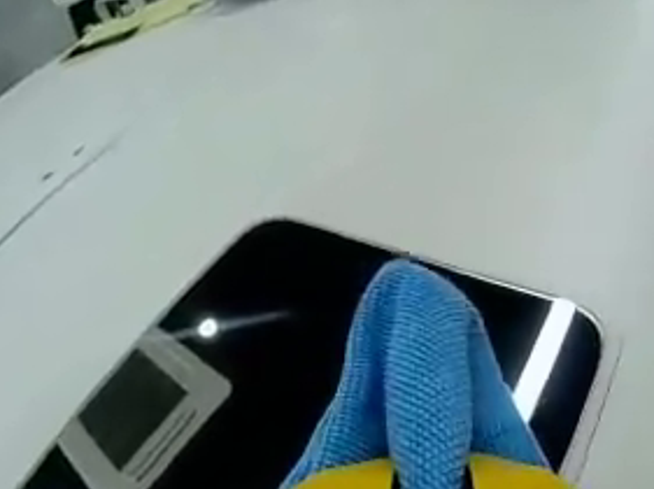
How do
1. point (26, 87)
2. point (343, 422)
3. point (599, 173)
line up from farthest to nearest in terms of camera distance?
1. point (26, 87)
2. point (599, 173)
3. point (343, 422)

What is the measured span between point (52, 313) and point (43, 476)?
98mm

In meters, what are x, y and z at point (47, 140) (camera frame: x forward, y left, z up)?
(0.432, 0.288, 0.101)

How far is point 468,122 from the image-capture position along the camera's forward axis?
0.857ft

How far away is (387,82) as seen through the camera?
32.1 cm

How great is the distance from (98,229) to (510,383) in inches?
9.55

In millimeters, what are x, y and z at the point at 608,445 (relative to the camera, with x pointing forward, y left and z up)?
(118, -80, -60)

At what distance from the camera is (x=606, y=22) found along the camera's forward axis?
13.56 inches

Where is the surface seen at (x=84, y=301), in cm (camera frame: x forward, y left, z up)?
(22.9, 12.5, -2.8)

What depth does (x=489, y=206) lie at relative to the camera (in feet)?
0.678

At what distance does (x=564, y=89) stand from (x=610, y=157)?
0.078m

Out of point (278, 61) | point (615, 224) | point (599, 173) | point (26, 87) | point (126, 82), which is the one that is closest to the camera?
point (615, 224)

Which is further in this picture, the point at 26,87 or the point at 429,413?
the point at 26,87

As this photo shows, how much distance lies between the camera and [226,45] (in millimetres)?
486

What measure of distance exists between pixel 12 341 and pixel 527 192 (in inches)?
10.76

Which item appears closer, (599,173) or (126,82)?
(599,173)

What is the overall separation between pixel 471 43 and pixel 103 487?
367 millimetres

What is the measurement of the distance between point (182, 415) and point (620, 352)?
0.151m

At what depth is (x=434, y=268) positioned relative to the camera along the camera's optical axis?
182 millimetres

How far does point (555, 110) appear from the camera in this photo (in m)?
0.252

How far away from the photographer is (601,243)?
0.174 m

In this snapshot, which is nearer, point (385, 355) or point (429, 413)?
point (429, 413)

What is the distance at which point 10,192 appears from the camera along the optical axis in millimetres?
369
